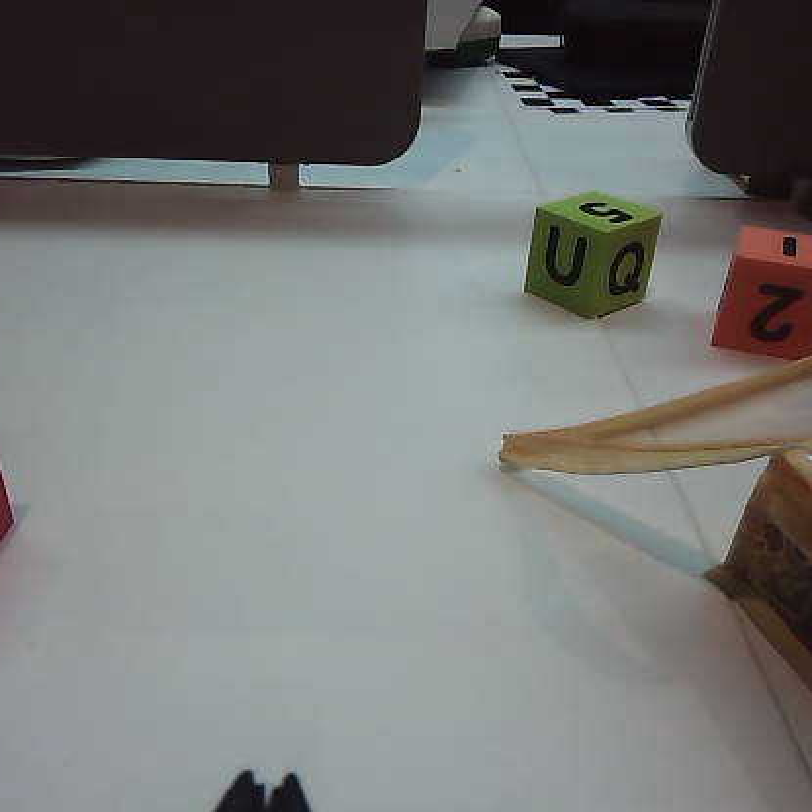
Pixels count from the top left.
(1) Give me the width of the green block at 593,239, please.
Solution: It's about 2.7 in across.
